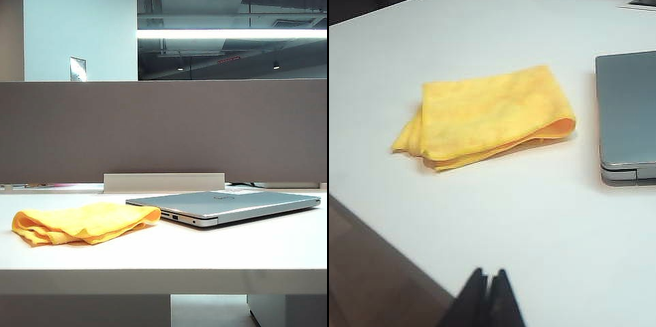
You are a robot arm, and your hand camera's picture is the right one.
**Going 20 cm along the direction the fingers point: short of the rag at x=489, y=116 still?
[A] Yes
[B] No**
[A] Yes

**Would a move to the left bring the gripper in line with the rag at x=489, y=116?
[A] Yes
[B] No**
[A] Yes

